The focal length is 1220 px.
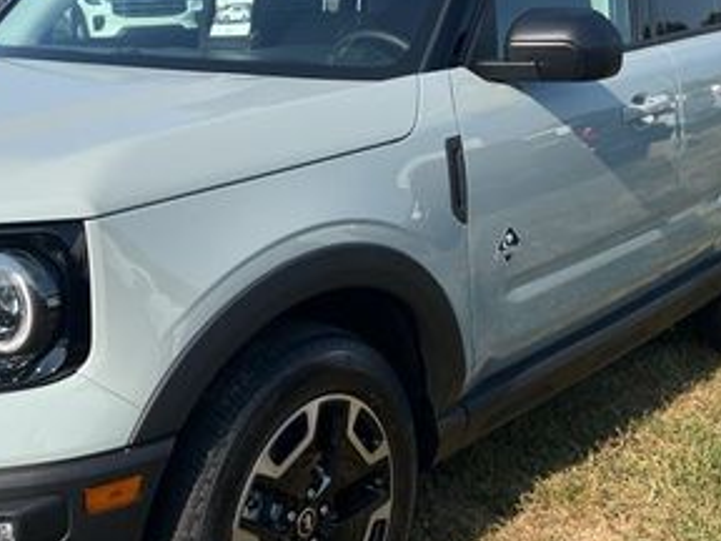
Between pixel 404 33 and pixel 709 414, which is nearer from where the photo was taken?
pixel 404 33

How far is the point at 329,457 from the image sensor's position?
2771 millimetres

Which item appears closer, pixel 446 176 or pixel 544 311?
pixel 446 176

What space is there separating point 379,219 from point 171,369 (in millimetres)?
677

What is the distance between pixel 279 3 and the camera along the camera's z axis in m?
3.25

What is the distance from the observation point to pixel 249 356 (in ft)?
8.28

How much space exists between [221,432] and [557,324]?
1.42 meters

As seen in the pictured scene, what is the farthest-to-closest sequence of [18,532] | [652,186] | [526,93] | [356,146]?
[652,186]
[526,93]
[356,146]
[18,532]

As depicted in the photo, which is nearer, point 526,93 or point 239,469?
point 239,469

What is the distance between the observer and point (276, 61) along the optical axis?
307 centimetres

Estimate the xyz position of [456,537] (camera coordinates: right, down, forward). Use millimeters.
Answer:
(276, 769, 3551)

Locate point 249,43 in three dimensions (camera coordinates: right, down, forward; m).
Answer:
(-0.29, -0.59, 3.17)

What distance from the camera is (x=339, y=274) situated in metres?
2.62

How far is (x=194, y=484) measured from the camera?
2380mm

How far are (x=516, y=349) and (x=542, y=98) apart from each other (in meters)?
0.69

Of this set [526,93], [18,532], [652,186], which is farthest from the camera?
[652,186]

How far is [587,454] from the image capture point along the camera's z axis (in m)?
4.11

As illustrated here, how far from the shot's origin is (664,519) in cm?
370

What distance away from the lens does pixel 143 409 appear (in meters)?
2.22

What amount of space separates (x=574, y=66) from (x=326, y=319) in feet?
2.85

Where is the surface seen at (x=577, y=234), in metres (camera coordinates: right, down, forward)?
(0.61, -0.10, 3.49)

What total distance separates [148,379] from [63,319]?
201 millimetres

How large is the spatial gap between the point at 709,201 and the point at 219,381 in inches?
98.2
